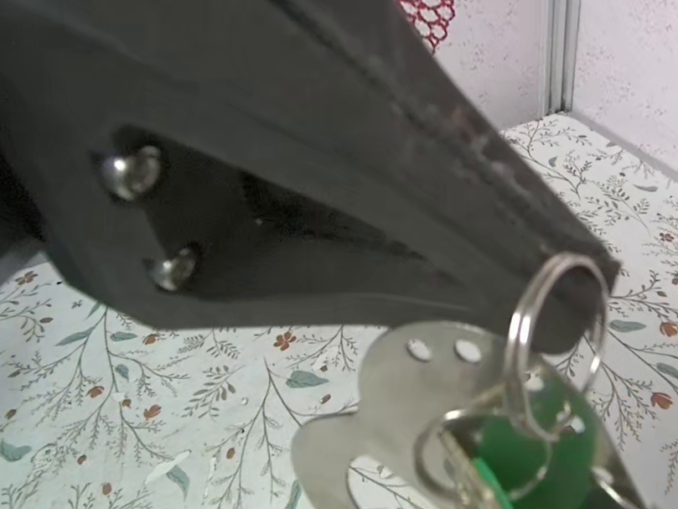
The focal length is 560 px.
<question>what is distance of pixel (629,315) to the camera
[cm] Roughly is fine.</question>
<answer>approximately 43 cm</answer>
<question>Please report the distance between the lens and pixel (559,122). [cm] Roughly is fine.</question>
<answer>approximately 73 cm</answer>
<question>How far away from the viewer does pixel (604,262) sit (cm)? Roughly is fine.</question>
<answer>approximately 7 cm</answer>
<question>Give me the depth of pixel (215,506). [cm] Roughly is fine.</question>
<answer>approximately 39 cm</answer>
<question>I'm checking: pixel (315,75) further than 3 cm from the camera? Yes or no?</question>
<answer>yes</answer>
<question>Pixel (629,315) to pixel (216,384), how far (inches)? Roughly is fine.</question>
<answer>approximately 13 in</answer>
